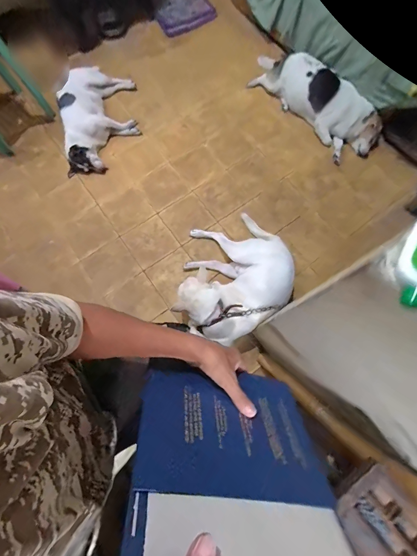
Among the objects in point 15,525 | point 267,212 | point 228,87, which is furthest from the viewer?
point 228,87

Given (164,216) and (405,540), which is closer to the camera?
(405,540)

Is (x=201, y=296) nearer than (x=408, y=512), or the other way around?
(x=408, y=512)

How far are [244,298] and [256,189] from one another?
593mm

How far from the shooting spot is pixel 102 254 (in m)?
1.247

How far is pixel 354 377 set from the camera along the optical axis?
633 millimetres

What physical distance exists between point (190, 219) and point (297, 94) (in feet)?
2.738

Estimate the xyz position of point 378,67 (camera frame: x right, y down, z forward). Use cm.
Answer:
(72.7, -90.3, 116.2)

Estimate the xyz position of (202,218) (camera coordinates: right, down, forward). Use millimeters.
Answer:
(-29, -274, 1248)

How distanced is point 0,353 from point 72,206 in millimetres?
1377

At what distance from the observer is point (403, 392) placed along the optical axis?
0.532 m

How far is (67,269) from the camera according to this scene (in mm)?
1235

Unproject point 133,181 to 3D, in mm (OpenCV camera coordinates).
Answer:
(-359, -464, 1299)

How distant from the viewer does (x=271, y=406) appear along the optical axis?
1.568 ft

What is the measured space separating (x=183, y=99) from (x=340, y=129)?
2.718ft

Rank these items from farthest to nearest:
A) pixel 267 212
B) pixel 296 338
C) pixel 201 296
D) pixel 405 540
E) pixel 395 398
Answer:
pixel 267 212 → pixel 201 296 → pixel 296 338 → pixel 395 398 → pixel 405 540

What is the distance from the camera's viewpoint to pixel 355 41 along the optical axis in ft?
3.853

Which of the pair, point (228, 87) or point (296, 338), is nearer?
point (296, 338)

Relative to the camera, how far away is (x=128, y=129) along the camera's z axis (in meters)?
1.362

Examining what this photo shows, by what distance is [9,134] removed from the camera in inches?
53.94

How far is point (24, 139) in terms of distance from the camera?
141.5 cm

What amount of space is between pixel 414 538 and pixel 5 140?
1960 millimetres

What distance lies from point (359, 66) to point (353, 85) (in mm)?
105
